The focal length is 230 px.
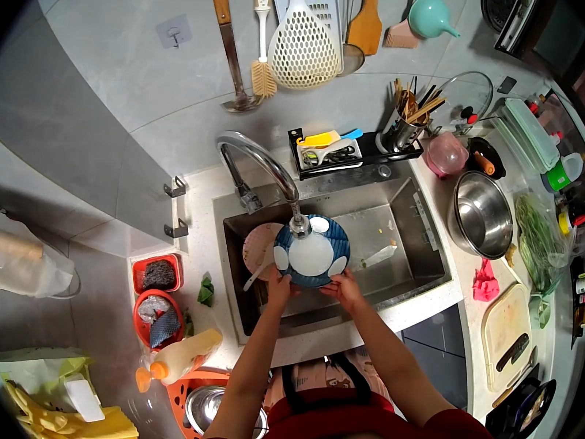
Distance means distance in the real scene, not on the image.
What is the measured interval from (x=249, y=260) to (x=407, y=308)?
534 millimetres

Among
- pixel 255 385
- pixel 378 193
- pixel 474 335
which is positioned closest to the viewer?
pixel 255 385

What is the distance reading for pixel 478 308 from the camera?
0.524 meters

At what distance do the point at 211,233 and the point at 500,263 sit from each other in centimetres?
106.2

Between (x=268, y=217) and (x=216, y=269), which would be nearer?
(x=216, y=269)

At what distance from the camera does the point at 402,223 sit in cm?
86.9

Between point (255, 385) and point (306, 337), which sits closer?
point (255, 385)

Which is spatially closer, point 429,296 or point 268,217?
point 429,296

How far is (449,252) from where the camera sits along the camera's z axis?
60.8 centimetres

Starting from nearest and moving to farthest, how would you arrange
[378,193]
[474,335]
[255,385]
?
[255,385]
[474,335]
[378,193]

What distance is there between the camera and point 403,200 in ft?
2.546

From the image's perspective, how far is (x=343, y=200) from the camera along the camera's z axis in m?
0.813

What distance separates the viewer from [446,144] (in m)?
0.636

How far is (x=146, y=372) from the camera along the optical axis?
0.827 ft

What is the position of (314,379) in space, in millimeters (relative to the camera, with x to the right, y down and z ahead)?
(50, 372, 425)

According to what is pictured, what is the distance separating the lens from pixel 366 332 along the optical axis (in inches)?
17.13

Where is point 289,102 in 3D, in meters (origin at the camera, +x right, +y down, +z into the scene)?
(-0.008, -0.292, 0.508)

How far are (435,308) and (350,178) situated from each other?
49.7 centimetres

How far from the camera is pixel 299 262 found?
24.43 inches

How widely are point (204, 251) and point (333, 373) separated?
0.494m

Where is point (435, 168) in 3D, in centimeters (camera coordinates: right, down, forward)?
(50.6, -18.3, 66.7)

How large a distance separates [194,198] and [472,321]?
1.027 metres

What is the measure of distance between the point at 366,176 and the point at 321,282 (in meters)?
0.365
